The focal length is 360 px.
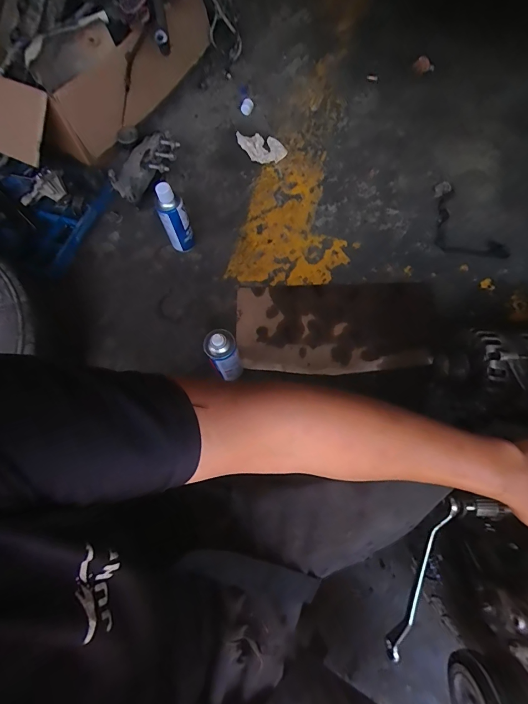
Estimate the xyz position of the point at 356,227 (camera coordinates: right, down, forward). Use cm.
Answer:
(25.5, -34.4, 99.7)

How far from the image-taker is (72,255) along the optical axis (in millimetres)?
998

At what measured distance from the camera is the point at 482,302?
0.905m

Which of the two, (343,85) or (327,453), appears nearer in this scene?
(327,453)

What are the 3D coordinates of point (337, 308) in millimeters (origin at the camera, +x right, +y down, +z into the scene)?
(184, -109, 905)

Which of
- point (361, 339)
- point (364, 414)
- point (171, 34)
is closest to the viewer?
point (364, 414)

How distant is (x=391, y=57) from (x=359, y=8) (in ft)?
0.806

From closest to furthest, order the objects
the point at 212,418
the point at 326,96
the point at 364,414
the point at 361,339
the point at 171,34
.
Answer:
the point at 212,418
the point at 364,414
the point at 361,339
the point at 171,34
the point at 326,96

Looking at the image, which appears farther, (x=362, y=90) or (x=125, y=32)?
(x=362, y=90)

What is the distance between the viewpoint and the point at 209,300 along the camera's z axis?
93.9cm

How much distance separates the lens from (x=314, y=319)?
897mm

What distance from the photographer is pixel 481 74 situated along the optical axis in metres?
1.156

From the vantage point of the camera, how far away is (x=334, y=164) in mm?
1083

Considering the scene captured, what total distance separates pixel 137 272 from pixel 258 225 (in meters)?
0.363

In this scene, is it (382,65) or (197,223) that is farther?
(382,65)

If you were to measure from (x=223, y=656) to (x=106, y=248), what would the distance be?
962 mm

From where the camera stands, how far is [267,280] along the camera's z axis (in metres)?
0.951

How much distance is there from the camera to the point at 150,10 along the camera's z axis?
0.880 m

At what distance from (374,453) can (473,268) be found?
834 mm

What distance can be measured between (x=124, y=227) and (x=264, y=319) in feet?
1.639

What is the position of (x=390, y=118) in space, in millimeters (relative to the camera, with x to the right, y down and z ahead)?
(420, -772, 1195)

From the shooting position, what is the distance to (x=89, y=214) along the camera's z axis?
0.979 metres

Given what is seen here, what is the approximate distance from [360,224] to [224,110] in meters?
0.624
